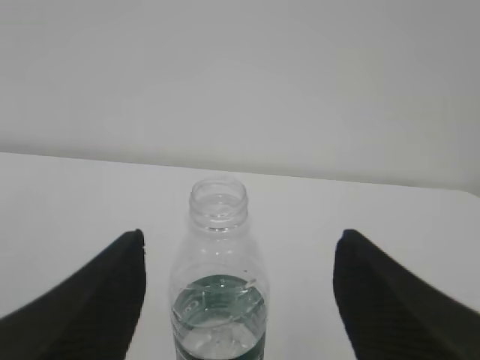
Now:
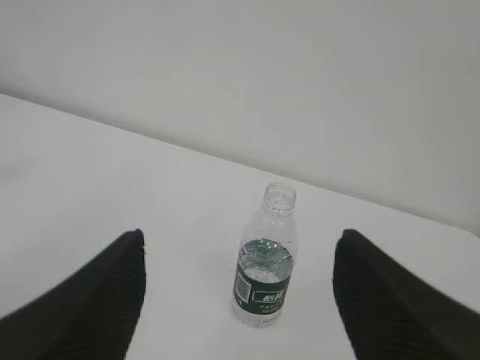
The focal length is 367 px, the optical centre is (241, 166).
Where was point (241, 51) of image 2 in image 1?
[133, 12]
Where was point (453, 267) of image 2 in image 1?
[466, 241]
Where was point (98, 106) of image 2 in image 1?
out of view
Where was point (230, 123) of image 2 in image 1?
[144, 117]
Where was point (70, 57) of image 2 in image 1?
out of view
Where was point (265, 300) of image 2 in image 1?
out of view
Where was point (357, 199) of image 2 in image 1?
[326, 182]
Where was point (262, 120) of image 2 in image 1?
[186, 104]
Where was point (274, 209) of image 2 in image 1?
[214, 229]
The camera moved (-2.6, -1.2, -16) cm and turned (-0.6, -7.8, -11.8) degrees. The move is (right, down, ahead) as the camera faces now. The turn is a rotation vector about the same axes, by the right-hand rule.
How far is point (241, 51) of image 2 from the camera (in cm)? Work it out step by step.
Match in image 1: (133, 12)
Lens distortion: small
Without the rotation = (133, 12) rotated by (0.6, 7.8, 11.8) degrees = (218, -2)
Disparity in y = -2 − 51 = -53 px
Pixels from centre = -2 − 166 = -168 px
Depth = (focal length × move down − pixels from centre × move ahead) / disparity = (367 × (-1.2) − (-168) × (-16)) / (-53) = (-440.4 − 2688) / (-53) = -3128.4 / (-53) = 59.0 cm
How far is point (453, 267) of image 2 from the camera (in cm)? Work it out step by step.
Match in image 1: (466, 241)
Lens distortion: small
Without the rotation = (466, 241) rotated by (0.6, 7.8, 11.8) degrees = (518, 298)
Disparity in x = 518 − 453 = 65 px
Pixels from centre = 518 − 241 = 277 px
Depth = (focal length × move right − pixels from centre × move ahead) / disparity = (367 × (-2.6) − 277 × (-16)) / 65 = (-954.2 − (-4432)) / 65 = 3477.8 / 65 = 53.5 cm
